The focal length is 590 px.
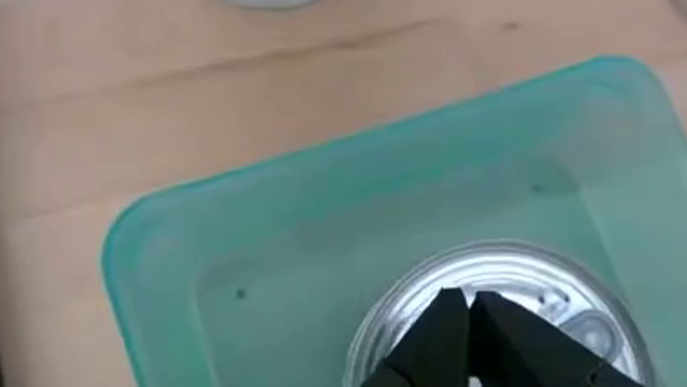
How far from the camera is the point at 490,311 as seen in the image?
0.092m

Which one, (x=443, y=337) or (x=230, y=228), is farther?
(x=230, y=228)

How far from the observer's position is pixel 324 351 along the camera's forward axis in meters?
0.230

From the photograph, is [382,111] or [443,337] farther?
[382,111]

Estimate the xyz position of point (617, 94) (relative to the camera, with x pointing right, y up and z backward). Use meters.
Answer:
(0.131, 0.047, -0.267)

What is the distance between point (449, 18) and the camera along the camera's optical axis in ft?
0.892

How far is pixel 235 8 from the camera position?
26.6 cm

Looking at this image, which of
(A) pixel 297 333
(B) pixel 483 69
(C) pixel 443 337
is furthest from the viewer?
(B) pixel 483 69

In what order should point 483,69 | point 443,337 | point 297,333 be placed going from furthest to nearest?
point 483,69
point 297,333
point 443,337

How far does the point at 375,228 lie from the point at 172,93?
10.1 centimetres

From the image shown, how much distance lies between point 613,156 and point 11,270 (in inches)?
9.95

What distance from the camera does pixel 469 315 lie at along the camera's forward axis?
0.091 meters

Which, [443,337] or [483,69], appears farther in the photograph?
[483,69]

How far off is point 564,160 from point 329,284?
120mm

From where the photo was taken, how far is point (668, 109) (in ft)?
0.877

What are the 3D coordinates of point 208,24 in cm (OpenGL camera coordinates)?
(-5.7, 7.2, -26.2)

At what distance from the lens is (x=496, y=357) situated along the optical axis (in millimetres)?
88

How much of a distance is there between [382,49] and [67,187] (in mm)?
140

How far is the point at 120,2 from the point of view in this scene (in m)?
0.262

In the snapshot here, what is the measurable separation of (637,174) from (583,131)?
1.28 inches

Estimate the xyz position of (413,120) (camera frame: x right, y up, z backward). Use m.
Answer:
(0.031, 0.032, -0.257)

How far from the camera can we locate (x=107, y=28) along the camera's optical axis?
25.8cm

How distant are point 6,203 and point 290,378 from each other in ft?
0.414
